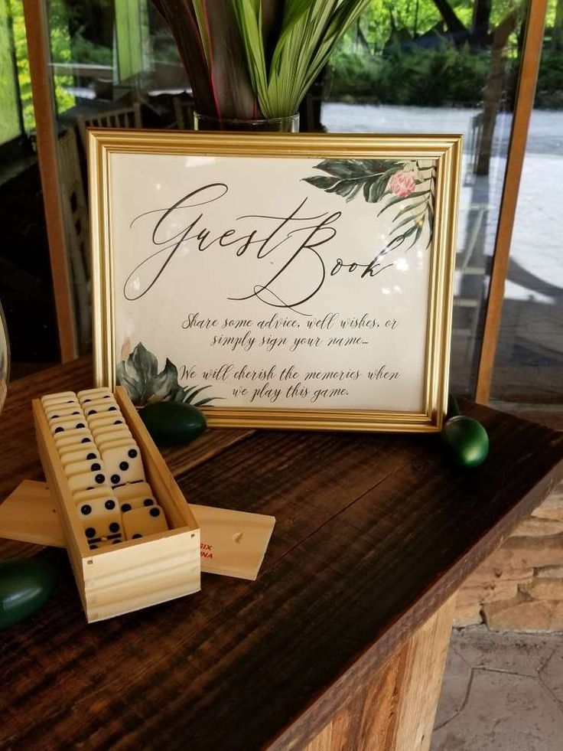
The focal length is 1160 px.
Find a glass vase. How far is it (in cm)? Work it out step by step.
Position in the image: (247, 124)
Opposite edges: (193, 122), (298, 125)
Size in the image = √((298 - 193)² + (125 - 122)²) = 105 px
Real size ≈ 8.2 cm
Distance = focal length × real size / size in the image = 1160 × 8.2 / 105 = 90.6 cm
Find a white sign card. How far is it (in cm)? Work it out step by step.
Position in the image: (277, 278)
Opposite edges: (96, 250), (448, 302)
Size in the image = √((448 - 96)² + (302 - 250)²) = 356 px
Real size ≈ 27.3 cm
Distance = focal length × real size / size in the image = 1160 × 27.3 / 356 = 89.0 cm
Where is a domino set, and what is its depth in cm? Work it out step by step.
Position in the image: (115, 503)
Opposite edges: (72, 393), (154, 604)
Size in the image = √((154 - 72)² + (604 - 393)²) = 226 px
Real size ≈ 14.9 cm
Distance = focal length × real size / size in the image = 1160 × 14.9 / 226 = 76.5 cm
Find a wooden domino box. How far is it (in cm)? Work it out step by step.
Position in the image: (127, 558)
Opposite edges: (37, 399), (154, 604)
Size in the image = √((154 - 37)² + (604 - 399)²) = 236 px
Real size ≈ 14.9 cm
Distance = focal length × real size / size in the image = 1160 × 14.9 / 236 = 73.2 cm
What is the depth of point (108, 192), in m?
0.87
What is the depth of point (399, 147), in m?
0.86
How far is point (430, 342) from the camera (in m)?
0.90
